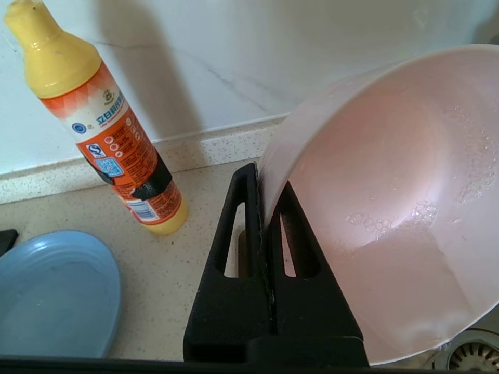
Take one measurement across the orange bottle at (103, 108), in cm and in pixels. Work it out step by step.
Actual span ≈ 5.4 cm
Opposite edges: (71, 134), (122, 93)
Span in pixels = sqrt((122 - 71)^2 + (134 - 93)^2) = 65 px
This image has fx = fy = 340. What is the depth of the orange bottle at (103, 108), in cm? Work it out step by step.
Depth = focal length * actual span / span in pixels = 340 * 5.4 / 65 = 28.2 cm
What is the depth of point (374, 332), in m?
0.163
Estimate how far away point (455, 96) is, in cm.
14.2
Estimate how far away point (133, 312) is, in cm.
31.7
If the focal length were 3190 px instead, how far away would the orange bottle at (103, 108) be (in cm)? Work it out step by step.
Depth = focal length * actual span / span in pixels = 3190 * 5.4 / 65 = 265.0 cm
